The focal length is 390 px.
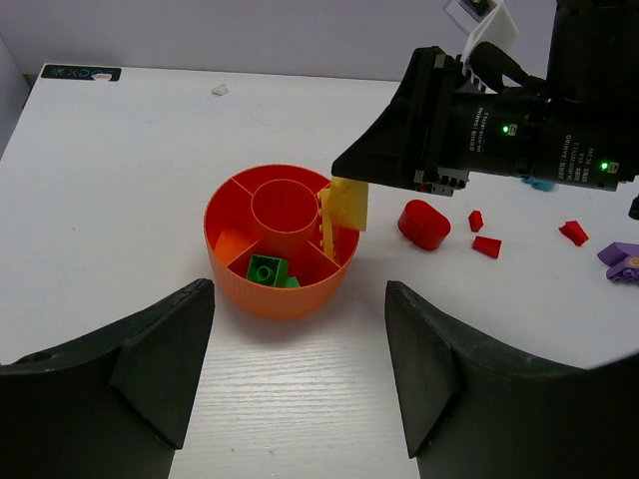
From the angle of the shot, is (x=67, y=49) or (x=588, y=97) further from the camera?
(x=67, y=49)

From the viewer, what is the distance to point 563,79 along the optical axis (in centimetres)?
21.6

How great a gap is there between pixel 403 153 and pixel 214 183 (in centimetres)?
30.4

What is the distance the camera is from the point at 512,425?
55 millimetres

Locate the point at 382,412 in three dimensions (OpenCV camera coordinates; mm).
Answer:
(70, 166, 384)

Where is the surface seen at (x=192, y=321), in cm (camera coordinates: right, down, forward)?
(-3.8, 2.5, 12.4)

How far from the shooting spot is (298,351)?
0.407 meters

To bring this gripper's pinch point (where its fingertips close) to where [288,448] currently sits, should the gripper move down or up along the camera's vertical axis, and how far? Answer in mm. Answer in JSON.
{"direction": "down", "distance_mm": 171}

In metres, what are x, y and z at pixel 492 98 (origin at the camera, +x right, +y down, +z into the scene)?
(0.119, -0.096, 0.257)

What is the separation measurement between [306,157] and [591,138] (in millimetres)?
383

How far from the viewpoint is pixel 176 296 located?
0.121 metres

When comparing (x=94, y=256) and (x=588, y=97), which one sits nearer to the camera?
(x=588, y=97)

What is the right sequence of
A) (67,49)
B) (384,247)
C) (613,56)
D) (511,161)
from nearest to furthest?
(613,56)
(511,161)
(384,247)
(67,49)

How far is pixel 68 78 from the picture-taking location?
58.8cm

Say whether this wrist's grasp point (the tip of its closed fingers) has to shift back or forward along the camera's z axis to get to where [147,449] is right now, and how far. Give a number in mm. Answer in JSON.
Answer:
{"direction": "back", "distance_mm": 58}

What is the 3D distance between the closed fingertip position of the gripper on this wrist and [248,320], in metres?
0.283

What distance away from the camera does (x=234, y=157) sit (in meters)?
0.544

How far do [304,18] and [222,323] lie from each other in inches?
18.37

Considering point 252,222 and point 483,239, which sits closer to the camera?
point 252,222

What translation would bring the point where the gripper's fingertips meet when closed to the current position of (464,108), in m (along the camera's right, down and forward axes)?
(0.109, -0.108, 0.114)

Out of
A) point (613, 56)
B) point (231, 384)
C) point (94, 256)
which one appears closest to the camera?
point (613, 56)

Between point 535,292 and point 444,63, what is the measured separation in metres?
0.345

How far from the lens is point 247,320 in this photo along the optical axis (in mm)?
417

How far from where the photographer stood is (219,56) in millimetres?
623

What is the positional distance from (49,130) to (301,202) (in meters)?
0.395

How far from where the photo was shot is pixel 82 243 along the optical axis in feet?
1.448

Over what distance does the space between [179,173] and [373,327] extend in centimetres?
31.7
